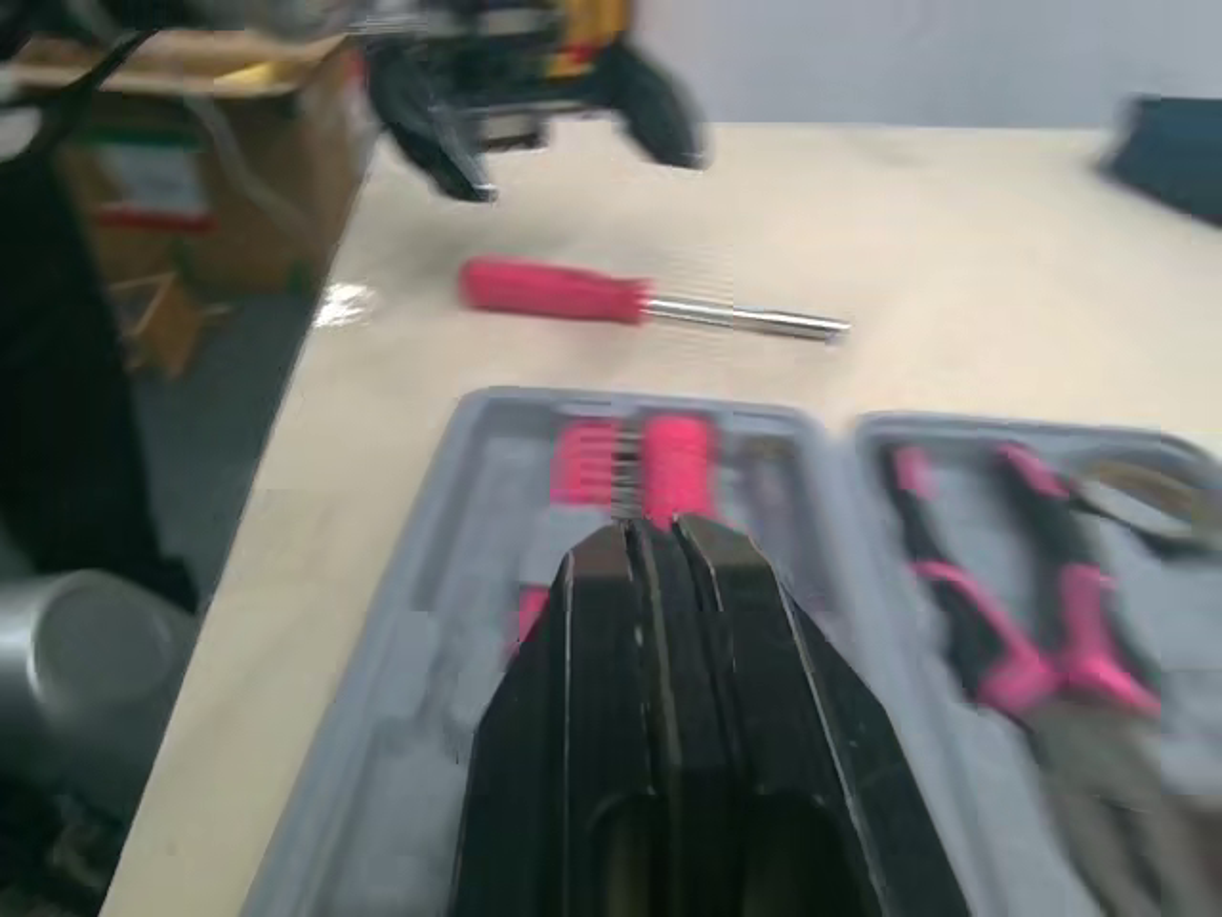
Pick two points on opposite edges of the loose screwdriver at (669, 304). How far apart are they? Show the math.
True size ≈ 18.2 cm
Edge pixels: (458, 281), (849, 324)
Apparent size = √((849 - 458)² + (324 - 281)²) = 393 px
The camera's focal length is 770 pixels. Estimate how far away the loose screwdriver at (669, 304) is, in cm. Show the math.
Depth = focal length × true size / apparent size = 770 × 18.2 / 393 = 35.7 cm
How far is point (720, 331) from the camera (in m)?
0.349
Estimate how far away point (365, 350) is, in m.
0.329
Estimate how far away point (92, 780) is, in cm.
29.9
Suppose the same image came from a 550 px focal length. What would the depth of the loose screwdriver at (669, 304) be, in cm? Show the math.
Depth = focal length × true size / apparent size = 550 × 18.2 / 393 = 25.5 cm
